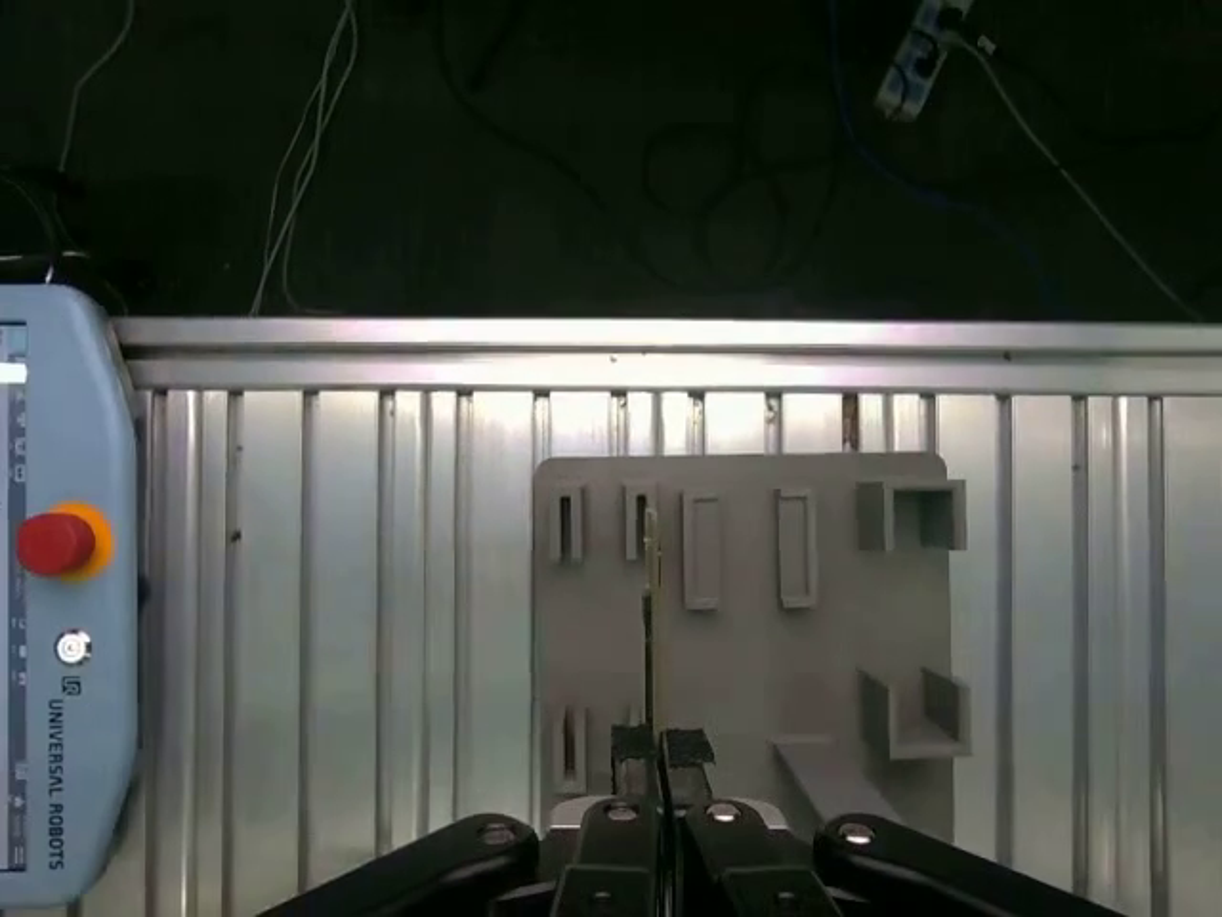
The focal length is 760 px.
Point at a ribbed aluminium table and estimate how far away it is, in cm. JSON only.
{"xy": [344, 631], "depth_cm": 38.8}
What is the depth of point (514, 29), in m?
1.233
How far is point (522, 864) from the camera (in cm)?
10.4
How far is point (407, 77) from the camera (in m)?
1.235
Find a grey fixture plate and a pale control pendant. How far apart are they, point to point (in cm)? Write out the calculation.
Grey fixture plate: at (764, 671), depth ~ 37.8 cm
Pale control pendant: at (67, 728), depth ~ 35.3 cm
Gap across the image ~ 33.4 cm
Depth gap = 37.8 - 35.3 = 2.5 cm
Straight-line distance = sqrt(gap across the image**2 + depth gap**2) = sqrt(33.4**2 + 2.5**2) = 33.5 cm
